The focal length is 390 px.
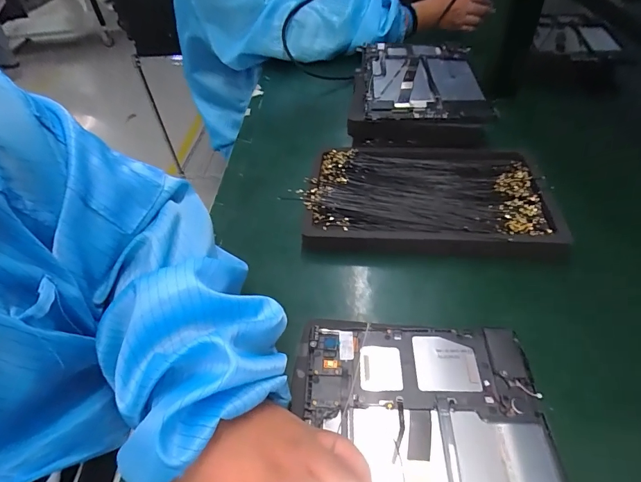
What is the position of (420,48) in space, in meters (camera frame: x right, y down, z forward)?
(0.158, -0.302, 0.614)

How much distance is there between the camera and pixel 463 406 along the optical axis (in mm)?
250

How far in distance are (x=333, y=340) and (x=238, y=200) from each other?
0.232 metres

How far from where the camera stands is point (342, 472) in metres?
0.205

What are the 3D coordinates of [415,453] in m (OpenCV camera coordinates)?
(0.058, 0.128, 0.234)

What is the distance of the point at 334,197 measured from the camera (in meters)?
0.413

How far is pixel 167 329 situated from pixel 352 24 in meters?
0.644

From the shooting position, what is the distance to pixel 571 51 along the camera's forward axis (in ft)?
2.121

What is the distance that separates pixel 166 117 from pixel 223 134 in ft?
2.388

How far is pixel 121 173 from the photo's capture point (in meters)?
0.252

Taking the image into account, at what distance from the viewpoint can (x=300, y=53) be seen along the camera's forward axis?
70.8cm

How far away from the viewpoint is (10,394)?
19.7 cm

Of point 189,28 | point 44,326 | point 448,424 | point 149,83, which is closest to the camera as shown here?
point 44,326

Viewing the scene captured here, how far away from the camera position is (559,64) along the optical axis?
24.50 inches

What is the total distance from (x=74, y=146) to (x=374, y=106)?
339mm

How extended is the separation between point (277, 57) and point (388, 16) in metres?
0.206

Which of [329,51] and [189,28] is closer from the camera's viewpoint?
[329,51]

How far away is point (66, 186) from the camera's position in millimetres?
224

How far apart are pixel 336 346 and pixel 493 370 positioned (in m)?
0.108

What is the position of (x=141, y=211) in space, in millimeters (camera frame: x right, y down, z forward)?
(-121, -20, 261)

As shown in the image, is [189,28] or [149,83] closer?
[189,28]

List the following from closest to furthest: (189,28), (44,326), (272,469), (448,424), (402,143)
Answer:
(272,469)
(44,326)
(448,424)
(402,143)
(189,28)
